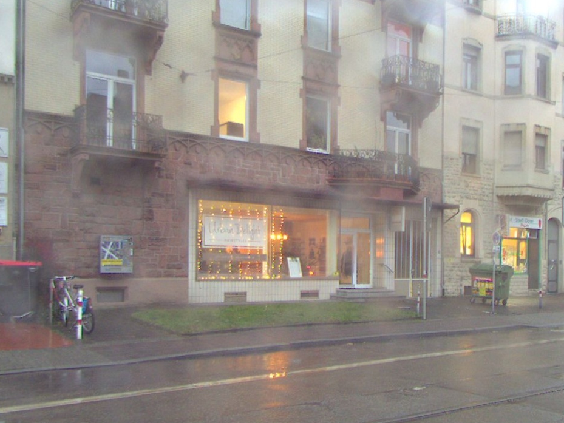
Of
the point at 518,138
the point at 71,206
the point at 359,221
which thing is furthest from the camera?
the point at 518,138

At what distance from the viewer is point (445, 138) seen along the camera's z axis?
25332 millimetres

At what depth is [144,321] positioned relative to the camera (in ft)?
42.0

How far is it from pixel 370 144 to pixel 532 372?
1541 cm

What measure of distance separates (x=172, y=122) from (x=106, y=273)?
4.79 m

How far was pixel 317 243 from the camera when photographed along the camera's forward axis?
26.6m

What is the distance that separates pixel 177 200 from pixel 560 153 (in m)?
21.3

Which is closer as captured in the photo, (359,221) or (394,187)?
(394,187)

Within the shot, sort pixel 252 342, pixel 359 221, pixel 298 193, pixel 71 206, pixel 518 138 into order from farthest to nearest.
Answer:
pixel 518 138 > pixel 359 221 > pixel 298 193 > pixel 71 206 > pixel 252 342

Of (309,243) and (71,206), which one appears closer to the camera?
(71,206)

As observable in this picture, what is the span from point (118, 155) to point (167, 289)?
13.3 feet

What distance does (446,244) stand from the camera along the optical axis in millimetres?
25066

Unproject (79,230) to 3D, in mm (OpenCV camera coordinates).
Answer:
(-5595, 518, 16501)

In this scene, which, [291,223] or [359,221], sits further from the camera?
[291,223]

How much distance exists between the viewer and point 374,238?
76.4ft

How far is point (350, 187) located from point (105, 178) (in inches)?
357

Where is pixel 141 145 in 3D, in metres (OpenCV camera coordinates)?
(-4.12, -1.85, 17.69)

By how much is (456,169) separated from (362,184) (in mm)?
5827

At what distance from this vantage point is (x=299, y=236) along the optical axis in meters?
27.5

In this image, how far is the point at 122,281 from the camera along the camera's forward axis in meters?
17.1

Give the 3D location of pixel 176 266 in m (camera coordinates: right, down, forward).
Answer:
(-3.21, 1.60, 18.05)

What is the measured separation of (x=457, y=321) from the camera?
50.2 feet

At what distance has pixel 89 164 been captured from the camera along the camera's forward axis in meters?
16.8
